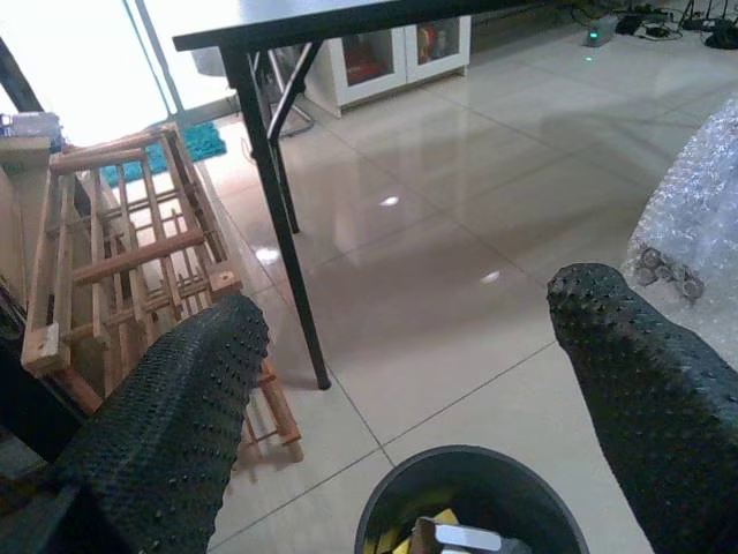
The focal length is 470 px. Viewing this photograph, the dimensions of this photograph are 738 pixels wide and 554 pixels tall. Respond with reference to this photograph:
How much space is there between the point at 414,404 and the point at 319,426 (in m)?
0.191

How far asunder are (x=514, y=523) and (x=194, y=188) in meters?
0.682

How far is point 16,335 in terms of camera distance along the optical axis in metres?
0.525

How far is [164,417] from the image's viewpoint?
62 millimetres

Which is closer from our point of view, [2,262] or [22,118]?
[2,262]

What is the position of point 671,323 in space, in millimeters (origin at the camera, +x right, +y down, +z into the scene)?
(48, 8, 75)

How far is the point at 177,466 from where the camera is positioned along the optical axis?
6.2cm

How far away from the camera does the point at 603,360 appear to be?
0.261 ft

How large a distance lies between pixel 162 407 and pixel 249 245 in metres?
1.366

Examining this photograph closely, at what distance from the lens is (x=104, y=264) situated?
567 millimetres

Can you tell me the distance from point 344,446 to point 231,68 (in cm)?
66.8

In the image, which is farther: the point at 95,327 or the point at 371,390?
the point at 371,390

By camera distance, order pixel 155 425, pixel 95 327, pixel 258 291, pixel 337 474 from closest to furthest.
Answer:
pixel 155 425, pixel 95 327, pixel 337 474, pixel 258 291

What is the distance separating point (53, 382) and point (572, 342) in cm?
63.5

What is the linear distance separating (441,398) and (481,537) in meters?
0.343

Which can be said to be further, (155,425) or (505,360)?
(505,360)

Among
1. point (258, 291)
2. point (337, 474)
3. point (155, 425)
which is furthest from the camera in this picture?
point (258, 291)

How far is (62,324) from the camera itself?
0.537 m

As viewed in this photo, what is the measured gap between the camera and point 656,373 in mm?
68

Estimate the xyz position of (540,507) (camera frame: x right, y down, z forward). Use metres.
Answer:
(0.201, 0.276, 0.559)

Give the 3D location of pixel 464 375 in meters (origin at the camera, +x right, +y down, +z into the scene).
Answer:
(0.189, 0.204, 0.968)

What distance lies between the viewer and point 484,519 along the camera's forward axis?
25.66 inches

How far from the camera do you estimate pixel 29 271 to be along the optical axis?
680mm
